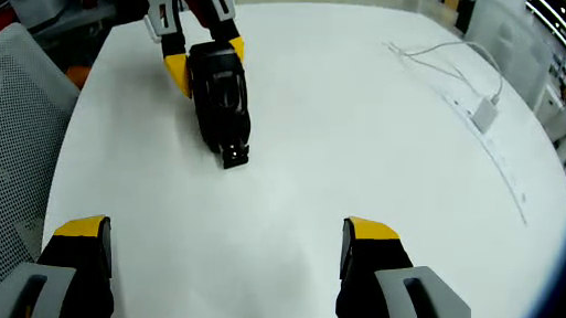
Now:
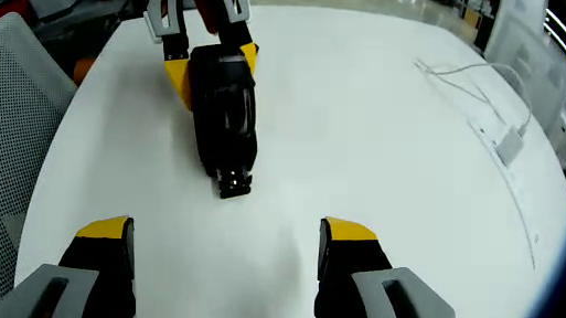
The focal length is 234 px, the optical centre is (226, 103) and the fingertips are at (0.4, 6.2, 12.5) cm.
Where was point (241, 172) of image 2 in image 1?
[239, 145]
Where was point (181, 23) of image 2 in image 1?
[177, 24]
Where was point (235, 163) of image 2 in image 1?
[233, 137]
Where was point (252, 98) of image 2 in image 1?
[243, 83]
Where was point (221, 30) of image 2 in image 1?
[211, 27]
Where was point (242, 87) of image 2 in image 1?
[235, 73]
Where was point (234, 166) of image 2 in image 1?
[233, 140]
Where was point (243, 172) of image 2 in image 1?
[240, 145]
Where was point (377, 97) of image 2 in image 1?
[354, 78]
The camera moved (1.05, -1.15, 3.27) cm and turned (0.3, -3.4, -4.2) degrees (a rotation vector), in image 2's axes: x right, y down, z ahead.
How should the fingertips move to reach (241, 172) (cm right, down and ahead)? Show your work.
Same point in image 1: (239, 145)
Lens distortion: too large to triangulate
Estimated depth ~ 17.1 cm
Right of the camera ~ 1.1 cm
Down from the camera ~ 5.2 cm
From the fingertips = (right, down, depth) - fingertips = (1.1, 5.2, 17.1) - (0.4, 6.2, 12.5) = (0.7, -1.0, 4.6) cm
Would the fingertips close on that exact spot? no
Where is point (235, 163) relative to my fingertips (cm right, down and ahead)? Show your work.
Same point in image 1: (233, 137)
Lens distortion: small
Corrected for the turn = (233, 137) rotated by (-0.3, 3.4, 4.2) degrees = (244, 139)
Parallax in y = 139 - 163 = -24 px
Pixels from centre = 139 - 103 = 36 px
Depth = (focal length * move down - pixels from centre * move ahead) / parallax = (234 * (-1.15) - 36 * 3.27) / (-24) = (-269.1 - 117.72) / (-24) = -386.82 / (-24) = 16.1 cm
Right of the camera = (x - centre x) * depth / focal length = (235 - 226) * 16.1 / 234 = 0.6 cm
Down from the camera = (y - centre y) * depth / focal length = (163 - 103) * 16.1 / 234 = 4.1 cm
From the fingertips = (right, down, depth) - fingertips = (0.6, 4.1, 16.1) - (0.4, 6.2, 12.5) = (0.2, -2.1, 3.6) cm
Would the fingertips close on that exact spot? no
